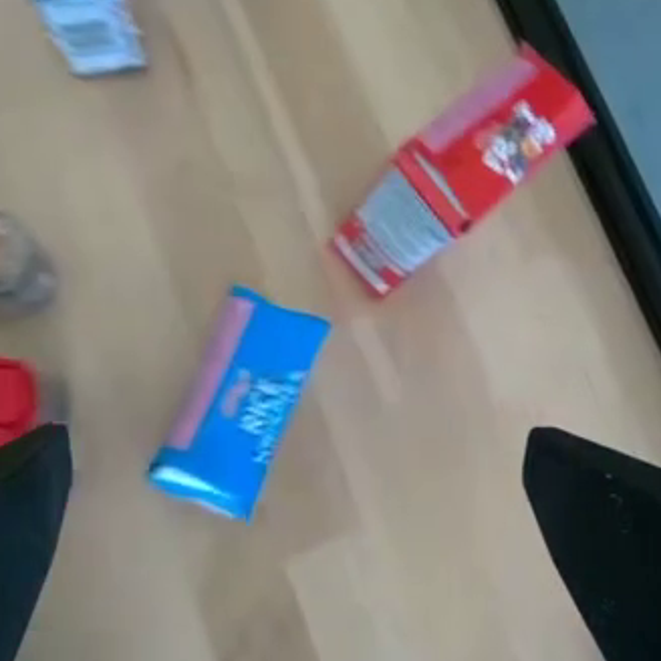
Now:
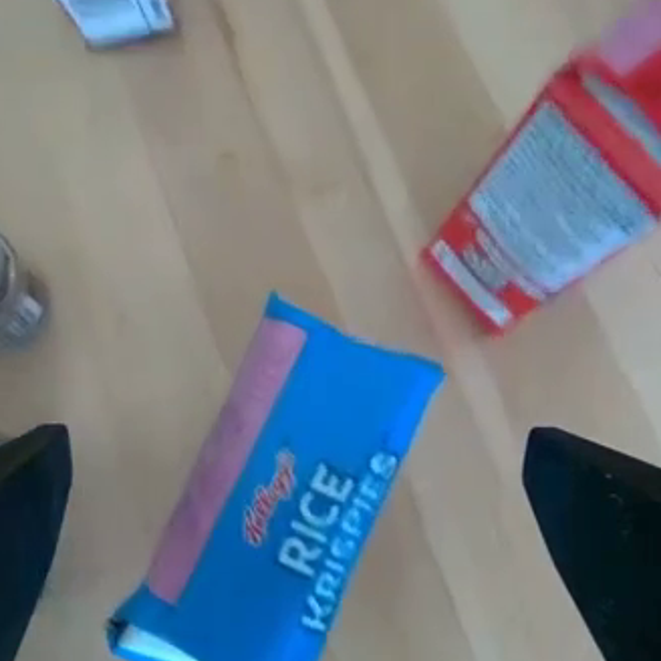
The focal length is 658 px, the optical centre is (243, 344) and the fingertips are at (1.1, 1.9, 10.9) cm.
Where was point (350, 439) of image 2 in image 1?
[279, 363]
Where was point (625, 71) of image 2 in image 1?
[436, 151]
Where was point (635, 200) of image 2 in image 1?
[442, 226]
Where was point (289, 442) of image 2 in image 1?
[245, 364]
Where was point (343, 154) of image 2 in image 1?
[273, 168]
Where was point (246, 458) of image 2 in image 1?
[224, 372]
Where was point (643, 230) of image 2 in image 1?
[449, 242]
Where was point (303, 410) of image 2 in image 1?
[252, 347]
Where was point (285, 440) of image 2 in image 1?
[242, 363]
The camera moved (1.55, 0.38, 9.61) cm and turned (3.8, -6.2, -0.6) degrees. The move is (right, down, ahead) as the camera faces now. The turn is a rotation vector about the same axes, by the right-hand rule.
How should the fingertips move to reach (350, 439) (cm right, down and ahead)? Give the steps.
In image 1: (279, 363)
Lens distortion: small
Corrected for the turn = (279, 363) rotated by (-3.8, 6.2, 0.6) degrees = (351, 408)
Shift in y = 408 - 439 = -31 px
Pixels from centre = 408 - 344 = 64 px
Depth = (focal length · move down - pixels from centre · move ahead) / shift = (658 · 0.38 - 64 · 9.61) / (-31) = (250.04 - 615.04) / (-31) = -365 / (-31) = 11.8 cm
Right of the camera = (x - centre x) · depth / focal length = (350 - 243) · 11.8 / 658 = 1.9 cm
Down from the camera = (y - centre y) · depth / focal length = (439 - 344) · 11.8 / 658 = 1.7 cm
Offset = (right, down, depth) - fingertips = (1.9, 1.7, 11.8) - (1.1, 1.9, 10.9) = (0.8, -0.2, 0.9) cm
Would closing now pinch that exact spot? maybe
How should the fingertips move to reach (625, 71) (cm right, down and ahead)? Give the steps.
In image 1: (436, 151)
Lens distortion: small
Corrected for the turn = (436, 151) rotated by (-3.8, 6.2, 0.6) degrees = (514, 194)
Shift in y = 194 - 71 = 123 px
Pixels from centre = 194 - 344 = -150 px
Depth = (focal length · move down - pixels from centre · move ahead) / shift = (658 · 0.38 - (-150) · 9.61) / 123 = (250.04 - (-1441.5)) / 123 = 1691.54 / 123 = 13.8 cm
Right of the camera ≈ 8.2 cm
Down from the camera ≈ -5.8 cm
Offset = (right, down, depth) - fingertips = (8.2, -5.8, 13.8) - (1.1, 1.9, 10.9) = (7.1, -7.7, 2.9) cm
Would closing now pinch that exact spot? no
